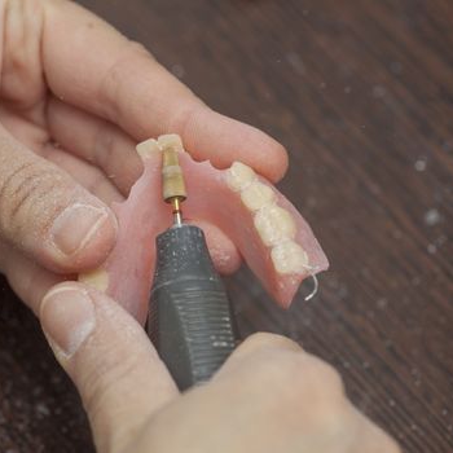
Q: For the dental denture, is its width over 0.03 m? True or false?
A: True
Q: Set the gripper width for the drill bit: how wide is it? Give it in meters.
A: 0.006
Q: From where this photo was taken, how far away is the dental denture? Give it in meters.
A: 0.413
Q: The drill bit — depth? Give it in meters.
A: 0.383
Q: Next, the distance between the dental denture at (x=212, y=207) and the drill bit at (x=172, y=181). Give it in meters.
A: 0.033
